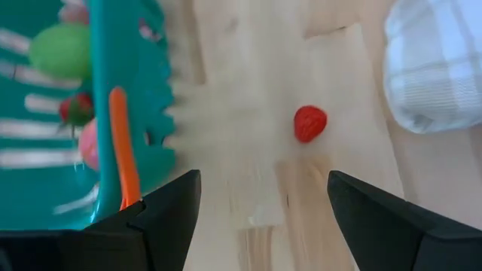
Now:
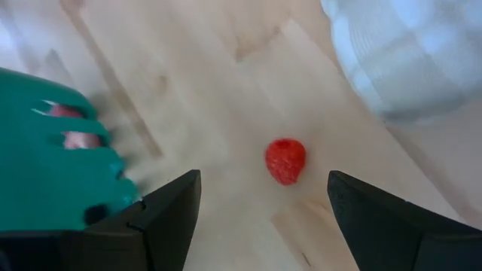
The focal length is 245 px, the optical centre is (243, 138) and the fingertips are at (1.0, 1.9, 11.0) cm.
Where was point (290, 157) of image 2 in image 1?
[313, 122]
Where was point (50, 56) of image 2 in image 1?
out of view
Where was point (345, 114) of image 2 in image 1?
[366, 106]
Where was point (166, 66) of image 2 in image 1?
[242, 15]
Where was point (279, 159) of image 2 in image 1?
[305, 120]
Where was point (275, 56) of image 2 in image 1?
[333, 46]
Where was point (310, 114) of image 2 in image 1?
[342, 96]
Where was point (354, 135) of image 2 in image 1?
[366, 124]
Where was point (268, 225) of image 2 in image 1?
[269, 167]
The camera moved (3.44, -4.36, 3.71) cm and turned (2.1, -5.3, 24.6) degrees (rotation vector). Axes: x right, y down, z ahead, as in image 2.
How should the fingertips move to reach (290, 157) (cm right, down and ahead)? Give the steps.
Match in image 1: (313, 122)
Lens distortion: small
Corrected for the turn = (313, 122) rotated by (-2.1, 5.3, -24.6) degrees = (326, 97)
Parallax in y = 97 - 157 = -60 px
Pixels from centre = 97 - 138 = -41 px
Depth = (focal length × move down - pixels from centre × move ahead) / parallax = (245 × (-4.36) - (-41) × 3.71) / (-60) = (-1068.2 - (-152.11)) / (-60) = -916.09 / (-60) = 15.3 cm
Right of the camera = (x - centre x) × depth / focal length = (290 - 243) × 15.3 / 245 = 2.9 cm
Down from the camera = (y - centre y) × depth / focal length = (157 - 138) × 15.3 / 245 = 1.2 cm
From the fingertips = (right, down, depth) - fingertips = (2.9, 1.2, 15.3) - (1.0, 1.9, 11.0) = (1.9, -0.7, 4.3) cm
Between the fingers? no
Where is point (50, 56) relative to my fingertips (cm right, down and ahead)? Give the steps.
Match in image 1: out of view, so can't triangulate
Depth by eye ≈ 24.2 cm
Right of the camera ≈ -19.4 cm
Down from the camera ≈ -8.2 cm
From the fingertips = (right, down, depth) - fingertips = (-19.4, -8.2, 24.2) - (1.0, 1.9, 11.0) = (-20.4, -10.1, 13.2) cm
Between the fingers? no
